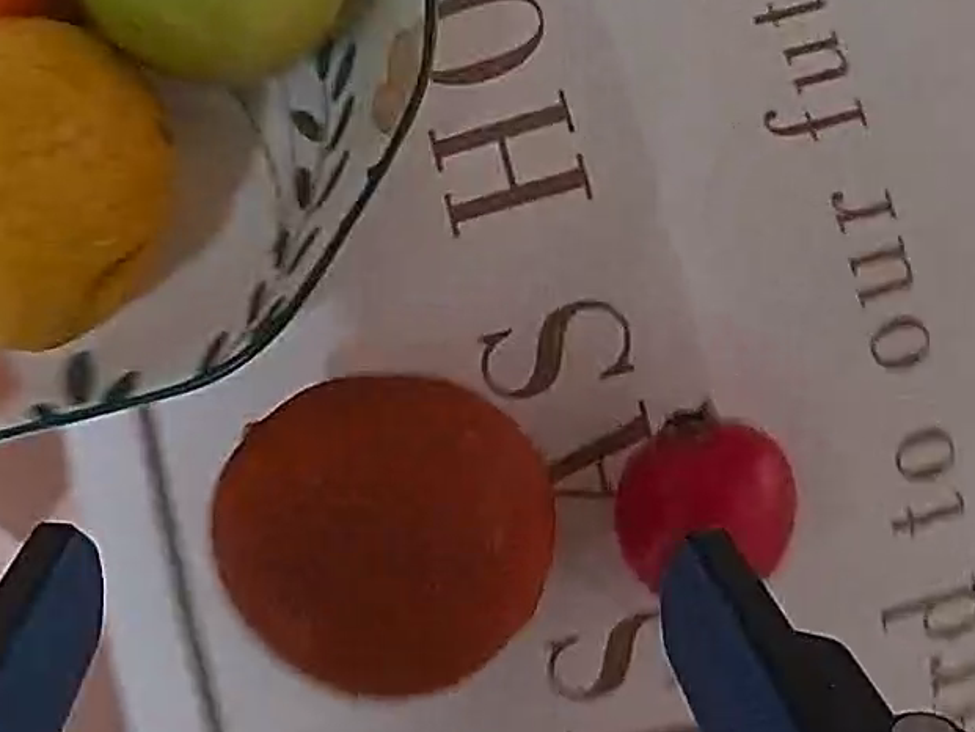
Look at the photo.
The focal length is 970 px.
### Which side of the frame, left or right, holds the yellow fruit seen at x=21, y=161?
Left.

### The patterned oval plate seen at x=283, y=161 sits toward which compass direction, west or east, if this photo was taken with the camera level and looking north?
West.

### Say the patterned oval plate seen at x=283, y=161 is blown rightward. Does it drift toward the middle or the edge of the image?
The middle.

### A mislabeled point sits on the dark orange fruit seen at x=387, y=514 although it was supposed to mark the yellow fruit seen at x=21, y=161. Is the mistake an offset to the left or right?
Right.

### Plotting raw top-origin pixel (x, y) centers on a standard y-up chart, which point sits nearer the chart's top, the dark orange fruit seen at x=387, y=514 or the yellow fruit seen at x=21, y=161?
The dark orange fruit.

